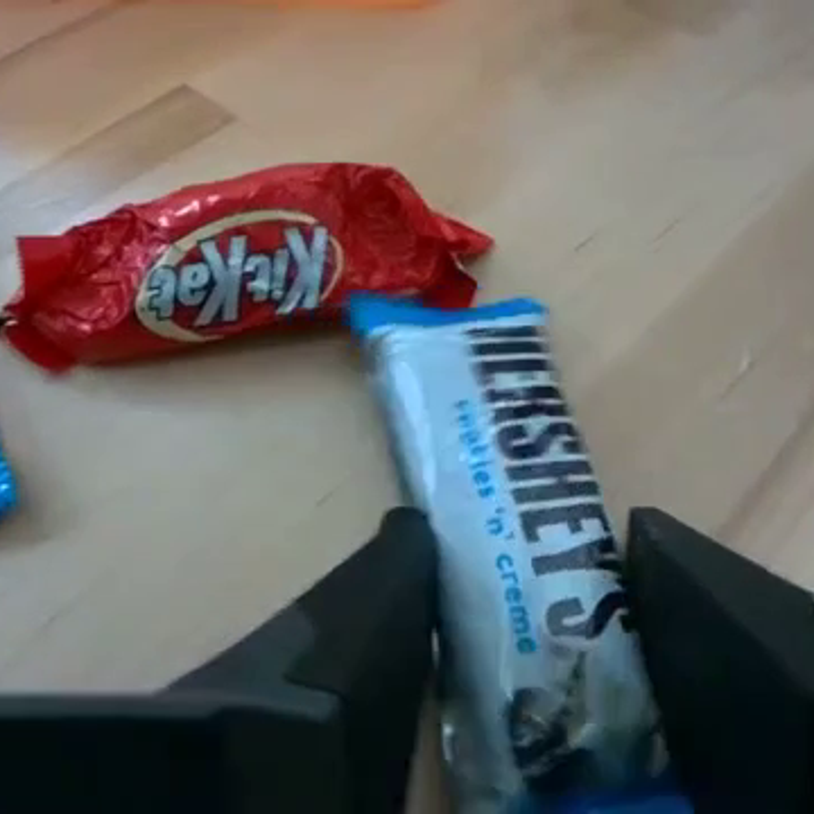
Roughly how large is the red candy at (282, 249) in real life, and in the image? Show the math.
True size: about 7.9 cm
Edges: (18, 292), (458, 222)
Size in pixels = sqrt((458 - 18)^2 + (292 - 222)^2) = 446 px
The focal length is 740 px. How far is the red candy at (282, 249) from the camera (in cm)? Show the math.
Distance = focal length * true size / size in pixels = 740 * 7.9 / 446 = 13.1 cm
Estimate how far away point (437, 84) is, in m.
0.163
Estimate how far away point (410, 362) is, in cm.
10.9
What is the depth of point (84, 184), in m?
0.153
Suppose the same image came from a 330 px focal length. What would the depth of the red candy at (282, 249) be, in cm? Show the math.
Distance = focal length * true size / size in pixels = 330 * 7.9 / 446 = 5.8 cm
